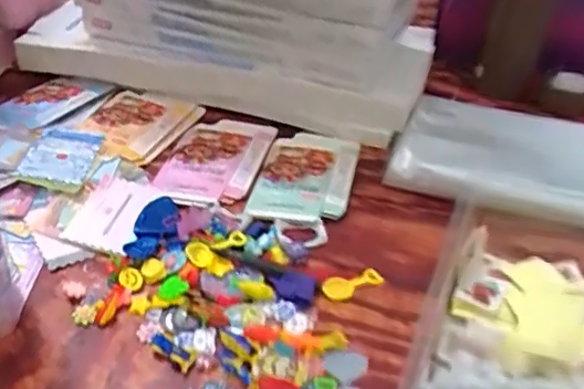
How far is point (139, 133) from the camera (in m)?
0.651
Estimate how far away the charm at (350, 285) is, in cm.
48.6
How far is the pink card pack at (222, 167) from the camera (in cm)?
61.1
